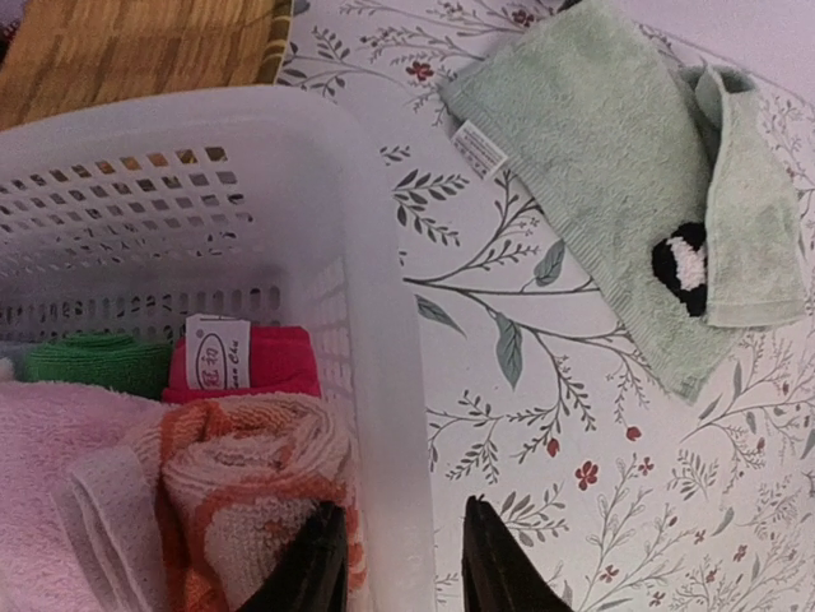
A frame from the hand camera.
Prompt: To move the orange towel at <229, 510> toward the middle of the image, do I slide it right or left?
Response: right

Prompt: Suppose a fan blew on the folded red cloth at <274, 364> from the side that faces away from the centre of the picture. Which way would it get pushed, right or left?
Response: right

